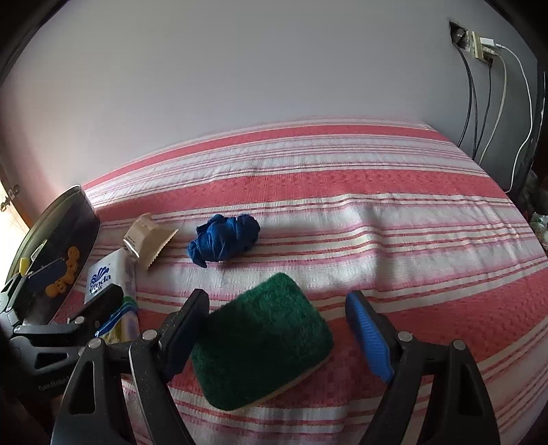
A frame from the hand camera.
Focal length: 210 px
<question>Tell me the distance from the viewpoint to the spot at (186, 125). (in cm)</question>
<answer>39.2cm</answer>
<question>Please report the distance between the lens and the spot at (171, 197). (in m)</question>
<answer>0.243m</answer>
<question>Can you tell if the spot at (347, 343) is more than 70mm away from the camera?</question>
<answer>yes</answer>
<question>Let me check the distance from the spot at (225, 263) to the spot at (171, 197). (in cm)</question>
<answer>14.7cm</answer>
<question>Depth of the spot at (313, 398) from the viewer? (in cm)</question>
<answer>8.8cm</answer>
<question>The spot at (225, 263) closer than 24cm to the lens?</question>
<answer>yes</answer>
